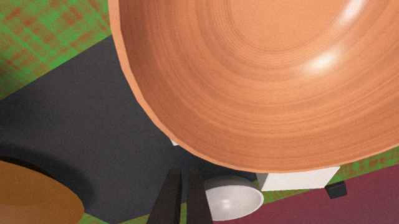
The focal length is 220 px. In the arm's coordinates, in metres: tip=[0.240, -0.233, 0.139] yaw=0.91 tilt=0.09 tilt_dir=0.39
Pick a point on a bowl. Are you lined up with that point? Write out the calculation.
Bowl: pixel (266, 78)
Spot straight below the gripper: (183, 130)
Gap right in the picture ≈ 0.061 m
Gap up in the picture ≈ 0.036 m
Picture right, in the arm's axes = (cos(yaw), sin(yaw)) = (cos(0.91), sin(0.91)) = (0.614, 0.790)
Picture up, in the arm's axes = (-sin(yaw), cos(yaw)) = (-0.790, 0.614)
Move = gap right × picture right + gap up × picture up = 0.061 × (0.614, 0.790) + 0.036 × (-0.790, 0.614) = (0.009, 0.070) m
Target = tip + move = (0.240, -0.233) + (0.009, 0.070) = (0.249, -0.163) m
Distance to move = √(0.009² + 0.070²) = 0.071 m
Lined up (within 0.02 m)? 0.071 ≥ 0.02, so no
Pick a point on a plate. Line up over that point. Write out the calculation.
Plate: pixel (35, 196)
Spot straight below the gripper: (183, 130)
Gap right in the picture ≈ -0.180 m
Gap up in the picture ≈ -0.121 m
Picture right, in the arm's axes = (cos(yaw), sin(yaw)) = (cos(0.91), sin(0.91)) = (0.614, 0.790)
Picture up, in the arm's axes = (-sin(yaw), cos(yaw)) = (-0.790, 0.614)
Move = gap right × picture right + gap up × picture up = -0.180 × (0.614, 0.790) + (-0.121) × (-0.790, 0.614) = (-0.015, -0.216) m
Target = tip + move = (0.240, -0.233) + (-0.015, -0.216) = (0.225, -0.449) m
Distance to move = √((-0.015)² + (-0.216)²) = 0.217 m
Lined up to begin with (within 0.02 m)? 0.217 ≥ 0.02, so no
